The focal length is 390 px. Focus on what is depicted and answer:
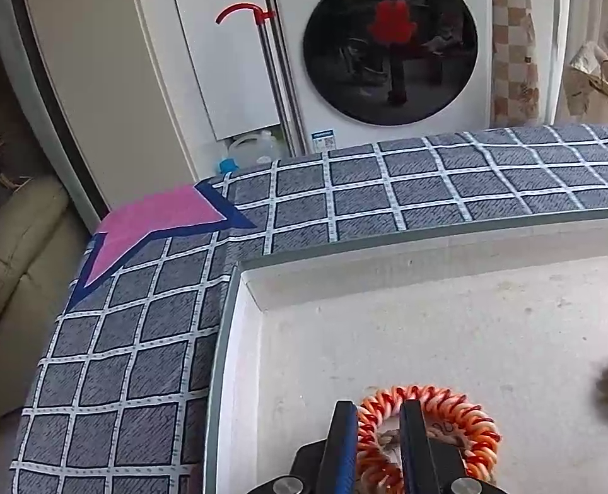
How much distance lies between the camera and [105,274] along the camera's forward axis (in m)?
0.289

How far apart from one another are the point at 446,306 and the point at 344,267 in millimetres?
54

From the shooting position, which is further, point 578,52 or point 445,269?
point 578,52

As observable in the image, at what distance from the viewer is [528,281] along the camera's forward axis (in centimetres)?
17.8

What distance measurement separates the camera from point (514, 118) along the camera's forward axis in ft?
3.790

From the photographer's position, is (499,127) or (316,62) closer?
(316,62)

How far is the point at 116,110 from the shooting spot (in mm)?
778

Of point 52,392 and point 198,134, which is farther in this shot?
point 198,134

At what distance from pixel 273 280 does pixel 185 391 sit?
0.239 ft

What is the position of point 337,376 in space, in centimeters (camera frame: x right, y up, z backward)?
(1.4, -5.7, -16.6)

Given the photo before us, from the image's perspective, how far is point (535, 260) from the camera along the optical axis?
182 millimetres

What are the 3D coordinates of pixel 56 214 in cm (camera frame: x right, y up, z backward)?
(-63.0, 10.7, -84.1)

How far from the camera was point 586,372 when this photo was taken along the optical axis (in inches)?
5.15

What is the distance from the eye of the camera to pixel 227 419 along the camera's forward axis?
137mm

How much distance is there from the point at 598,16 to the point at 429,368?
113.7 cm

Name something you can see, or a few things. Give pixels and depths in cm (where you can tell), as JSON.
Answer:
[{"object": "shallow white tray", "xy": [312, 284], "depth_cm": 19.6}, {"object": "washing machine", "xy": [388, 19], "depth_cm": 92.5}, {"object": "pink star", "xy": [156, 234], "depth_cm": 31.0}, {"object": "orange spiral band", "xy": [464, 416]}, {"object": "checked cloth", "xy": [123, 386], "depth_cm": 19.7}]

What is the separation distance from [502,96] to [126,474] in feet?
4.441

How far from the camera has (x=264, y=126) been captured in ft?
3.799
